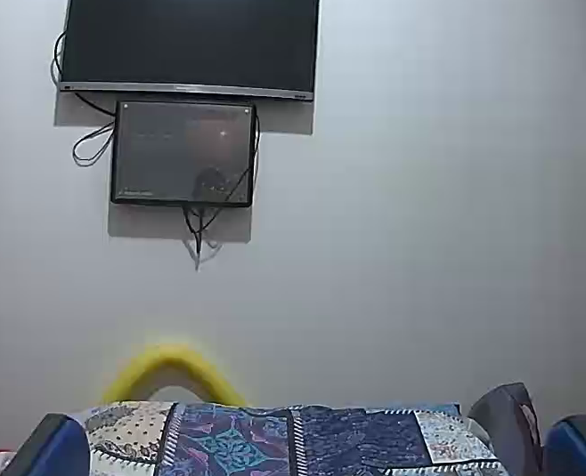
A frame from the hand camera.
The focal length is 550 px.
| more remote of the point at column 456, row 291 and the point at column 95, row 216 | The point at column 456, row 291 |
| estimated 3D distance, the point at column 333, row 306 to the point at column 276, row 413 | 76 centimetres |
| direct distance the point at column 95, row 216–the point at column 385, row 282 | 89 centimetres |
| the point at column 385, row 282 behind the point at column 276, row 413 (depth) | 76 centimetres |
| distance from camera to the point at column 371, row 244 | 166 centimetres |
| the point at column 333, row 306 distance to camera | 165 centimetres |
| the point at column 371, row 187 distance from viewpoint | 165 centimetres |
